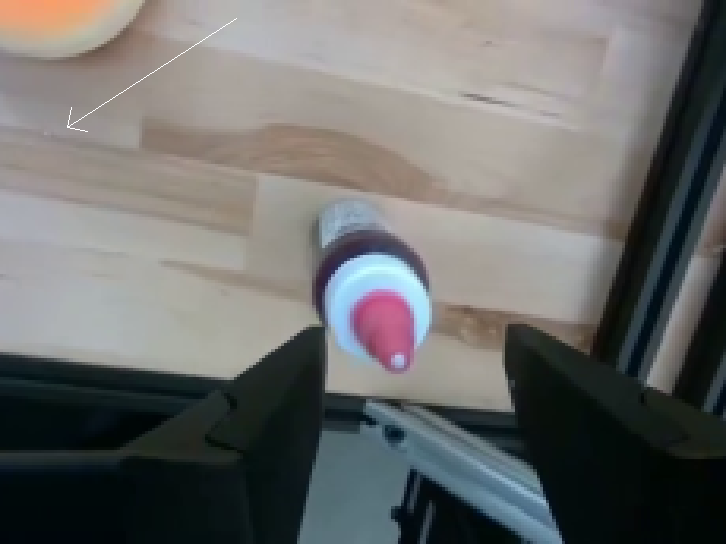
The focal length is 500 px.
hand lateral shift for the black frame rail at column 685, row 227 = right: 13 centimeters
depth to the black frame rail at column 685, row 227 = 22 centimeters
